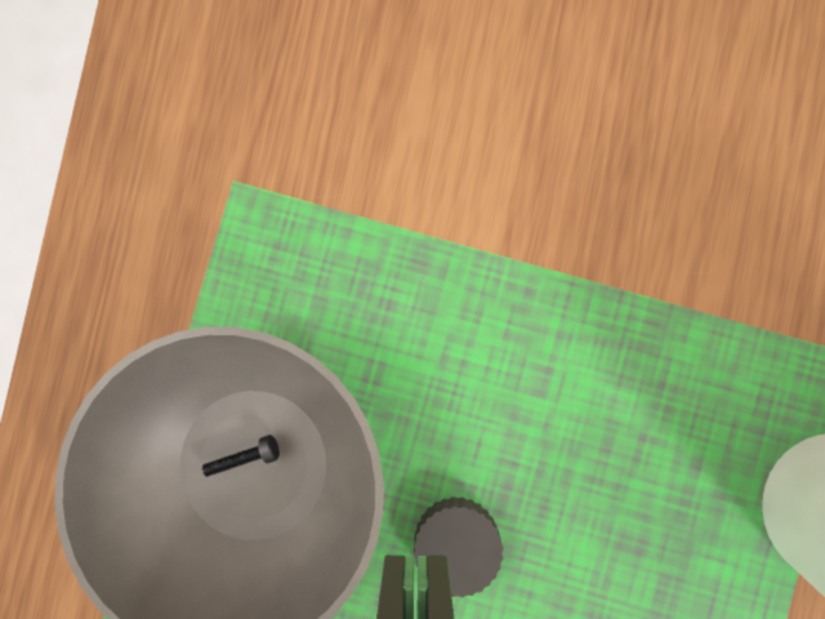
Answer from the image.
In image terms, is the bowl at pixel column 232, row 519 left of the end effector?
A. No
B. Yes
Answer: B
How far forward, along the gripper's axis, is the bolt from the tips of the jaws?
A. 8.8 cm
B. 4.9 cm
Answer: A
how far should the hand go to the side and up or down to be in front of the bolt
A. left by 7.2 cm / up by 0.9 cm
B. right by 7.2 cm / up by 0.9 cm
Answer: A
how should the end effector move to reach the spot at pixel column 433, row 0, relative to itself
A. right by 0.8 cm / down by 21.2 cm / forward by 10.1 cm
B. right by 0.8 cm / up by 21.2 cm / forward by 10.1 cm
Answer: B
How far should the end effector advance along its axis to be level with the bowl?
A. 5.2 cm
B. 9.6 cm
C. 17.8 cm
Answer: B
Compute the displacement from the fingertips to the spot at pixel column 255, row 26 in the end-effector frame.
A. right by 7.4 cm / down by 20.1 cm / forward by 10.3 cm
B. left by 7.4 cm / up by 20.1 cm / forward by 10.3 cm
C. right by 7.4 cm / up by 20.1 cm / forward by 10.3 cm
D. left by 7.4 cm / down by 20.1 cm / forward by 10.3 cm
Answer: B
Is the arm lined up on the cap, give or take 1.8 cm?
A. Yes
B. No
Answer: B
How far would the fingers have to move in a straight line to touch the spot at pixel column 304, row 530?
A. 7.0 cm
B. 10.6 cm
Answer: B
